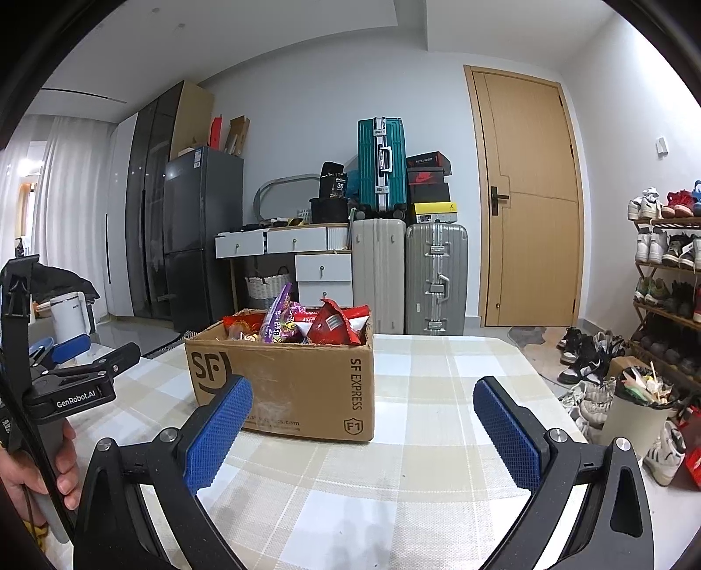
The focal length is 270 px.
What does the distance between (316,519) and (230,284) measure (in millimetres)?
2379

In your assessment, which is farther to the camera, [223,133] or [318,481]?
[223,133]

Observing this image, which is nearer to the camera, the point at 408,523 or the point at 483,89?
the point at 408,523

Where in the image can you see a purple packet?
(276, 320)

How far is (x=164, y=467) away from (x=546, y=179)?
276.1 cm

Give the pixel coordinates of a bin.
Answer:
(640,408)

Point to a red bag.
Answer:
[333, 327]

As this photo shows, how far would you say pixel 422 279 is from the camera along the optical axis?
1677 mm

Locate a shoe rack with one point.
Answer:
(670,281)

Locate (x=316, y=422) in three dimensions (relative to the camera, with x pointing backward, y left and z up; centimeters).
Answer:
(-26.6, 4.9, -12.8)

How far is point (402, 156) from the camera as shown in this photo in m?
1.630

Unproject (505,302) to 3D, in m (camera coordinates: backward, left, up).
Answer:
(-2.136, -1.252, 0.009)

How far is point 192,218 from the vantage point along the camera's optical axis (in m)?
1.923

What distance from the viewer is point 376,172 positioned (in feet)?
5.447

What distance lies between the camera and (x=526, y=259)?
2.025 meters

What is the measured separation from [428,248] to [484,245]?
0.785 m

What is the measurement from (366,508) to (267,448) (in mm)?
131

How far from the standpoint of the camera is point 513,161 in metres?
1.864

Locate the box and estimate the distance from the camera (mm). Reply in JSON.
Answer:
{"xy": [289, 386], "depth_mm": 256}

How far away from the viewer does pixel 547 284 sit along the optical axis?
2038 millimetres

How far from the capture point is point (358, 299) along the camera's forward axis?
1.814 m

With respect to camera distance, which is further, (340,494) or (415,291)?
(415,291)
